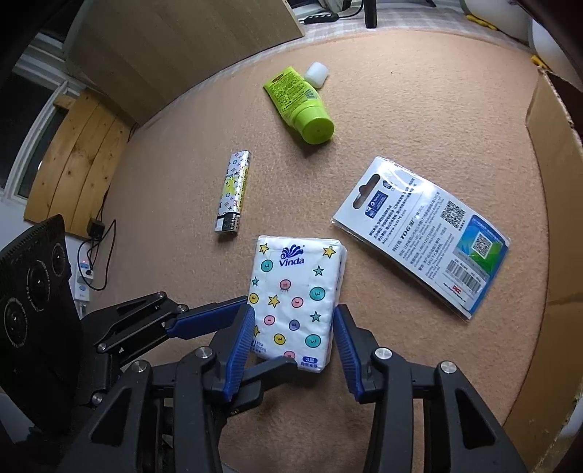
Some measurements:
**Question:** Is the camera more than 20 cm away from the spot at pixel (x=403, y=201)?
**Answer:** no

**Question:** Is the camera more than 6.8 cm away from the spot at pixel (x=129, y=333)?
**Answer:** yes

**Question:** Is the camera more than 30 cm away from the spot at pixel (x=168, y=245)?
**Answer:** no

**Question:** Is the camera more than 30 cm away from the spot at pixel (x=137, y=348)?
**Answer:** no

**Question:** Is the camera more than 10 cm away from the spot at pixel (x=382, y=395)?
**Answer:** no

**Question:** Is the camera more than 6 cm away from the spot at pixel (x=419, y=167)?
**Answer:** yes

